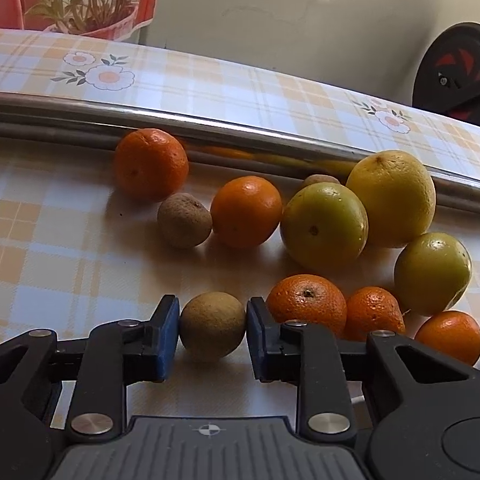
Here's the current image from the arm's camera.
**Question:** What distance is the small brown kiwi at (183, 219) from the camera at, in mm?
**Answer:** approx. 188 mm

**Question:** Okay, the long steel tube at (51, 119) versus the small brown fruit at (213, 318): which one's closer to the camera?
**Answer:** the small brown fruit

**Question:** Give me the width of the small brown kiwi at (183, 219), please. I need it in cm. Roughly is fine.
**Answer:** approx. 3 cm

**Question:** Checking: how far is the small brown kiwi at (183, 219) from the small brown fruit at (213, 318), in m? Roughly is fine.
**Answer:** approx. 0.06 m

